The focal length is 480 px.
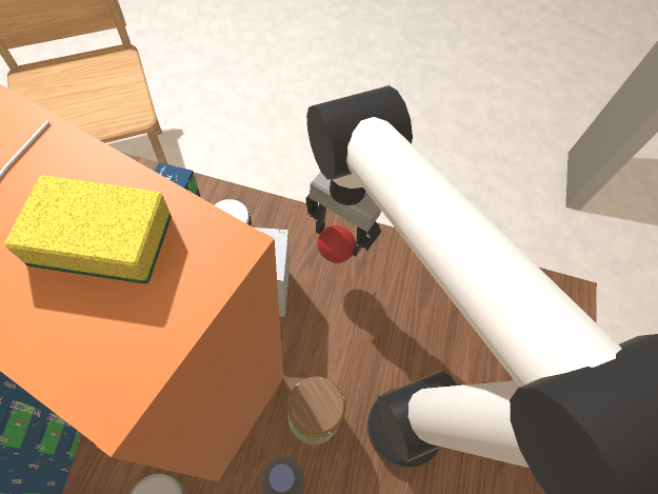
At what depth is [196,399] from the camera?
1.391 ft

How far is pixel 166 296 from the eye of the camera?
1.195 ft

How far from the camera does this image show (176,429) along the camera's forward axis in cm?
41.4

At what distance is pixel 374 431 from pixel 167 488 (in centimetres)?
33.4

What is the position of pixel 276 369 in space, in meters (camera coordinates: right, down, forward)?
(-0.082, 0.188, 0.737)

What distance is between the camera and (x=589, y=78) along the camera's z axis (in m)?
2.393

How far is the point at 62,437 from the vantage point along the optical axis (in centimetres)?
72.5

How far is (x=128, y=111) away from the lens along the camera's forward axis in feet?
4.963

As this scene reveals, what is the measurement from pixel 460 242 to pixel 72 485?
0.735 meters

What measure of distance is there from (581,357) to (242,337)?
0.286 meters

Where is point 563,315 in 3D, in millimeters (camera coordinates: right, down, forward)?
(164, 48, 342)

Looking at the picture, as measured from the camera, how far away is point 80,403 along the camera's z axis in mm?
324

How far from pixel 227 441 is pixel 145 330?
38.5 cm

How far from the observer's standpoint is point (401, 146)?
1.649 feet

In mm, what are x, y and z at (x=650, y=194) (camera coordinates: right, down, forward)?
(1366, -226, 2079)

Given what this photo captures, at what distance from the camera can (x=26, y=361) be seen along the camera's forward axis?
0.334 m
